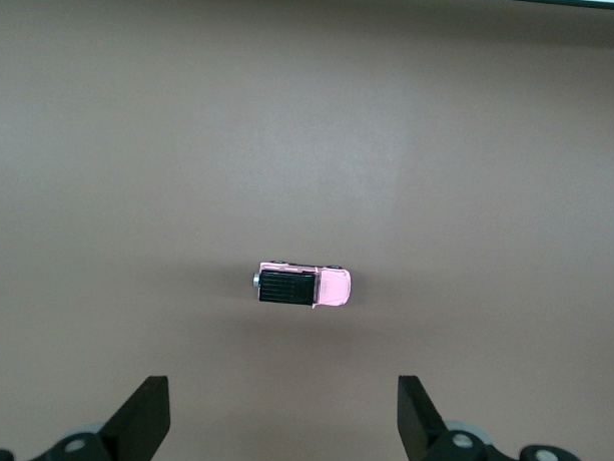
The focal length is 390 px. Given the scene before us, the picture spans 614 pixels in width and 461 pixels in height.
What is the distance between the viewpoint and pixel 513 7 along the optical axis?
52.4cm

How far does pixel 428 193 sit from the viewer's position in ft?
1.781

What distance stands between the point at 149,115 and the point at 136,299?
0.260 metres

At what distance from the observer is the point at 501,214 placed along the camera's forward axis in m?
0.544

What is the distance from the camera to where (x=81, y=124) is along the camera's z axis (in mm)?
540

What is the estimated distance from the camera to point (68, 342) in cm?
56.1

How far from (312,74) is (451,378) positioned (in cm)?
47.5

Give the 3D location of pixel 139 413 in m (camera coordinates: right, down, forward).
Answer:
(-0.054, 0.059, 0.124)

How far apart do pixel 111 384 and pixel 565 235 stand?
2.263 feet

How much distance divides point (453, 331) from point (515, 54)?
1.291 feet

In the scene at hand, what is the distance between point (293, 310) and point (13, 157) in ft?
1.474

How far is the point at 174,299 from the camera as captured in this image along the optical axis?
1.822 ft

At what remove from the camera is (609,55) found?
527 mm

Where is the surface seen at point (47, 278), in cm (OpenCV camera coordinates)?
(-37.4, 6.9, 55.5)

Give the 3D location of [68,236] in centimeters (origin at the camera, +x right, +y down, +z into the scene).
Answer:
(-34.0, 0.8, 55.1)

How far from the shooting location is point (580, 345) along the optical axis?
55.4cm

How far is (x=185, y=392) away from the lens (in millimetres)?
564

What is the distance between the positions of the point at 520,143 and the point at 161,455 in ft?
2.255
